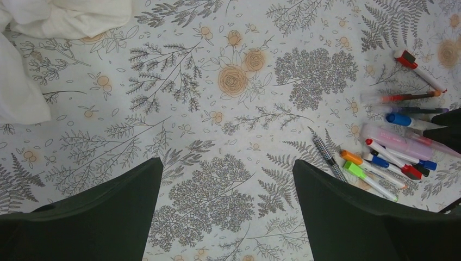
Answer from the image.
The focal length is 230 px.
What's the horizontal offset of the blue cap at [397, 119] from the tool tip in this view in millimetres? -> Approximately 255mm to the right.
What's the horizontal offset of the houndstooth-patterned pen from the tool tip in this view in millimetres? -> Approximately 125mm to the right.
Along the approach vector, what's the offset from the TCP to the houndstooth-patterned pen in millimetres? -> 124mm from the fingertips.
